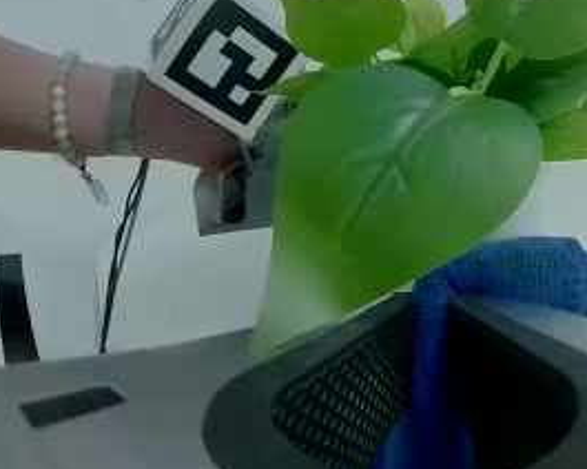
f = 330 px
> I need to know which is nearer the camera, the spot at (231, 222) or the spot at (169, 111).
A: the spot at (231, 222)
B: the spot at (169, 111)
B
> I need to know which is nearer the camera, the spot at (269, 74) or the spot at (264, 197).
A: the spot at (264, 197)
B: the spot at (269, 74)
B
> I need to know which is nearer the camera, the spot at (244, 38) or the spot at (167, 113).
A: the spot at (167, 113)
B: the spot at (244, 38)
B
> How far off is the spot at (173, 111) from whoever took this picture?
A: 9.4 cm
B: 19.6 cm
B
